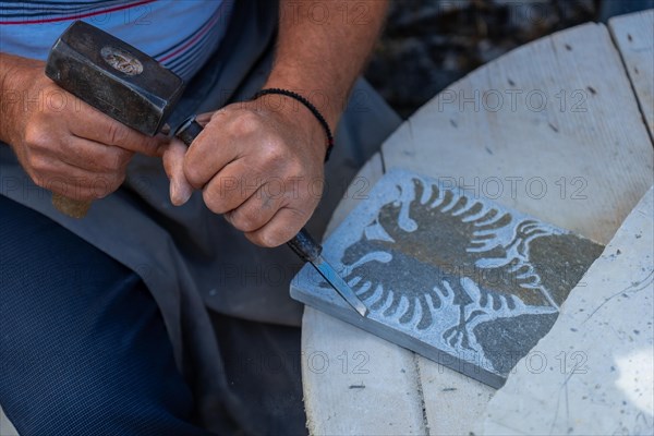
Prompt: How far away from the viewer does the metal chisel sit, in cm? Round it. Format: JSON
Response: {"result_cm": 81}

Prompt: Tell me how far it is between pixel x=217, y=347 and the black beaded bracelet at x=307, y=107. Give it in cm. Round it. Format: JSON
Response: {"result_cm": 22}

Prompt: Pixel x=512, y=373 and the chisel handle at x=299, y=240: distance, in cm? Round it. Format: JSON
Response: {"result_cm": 17}

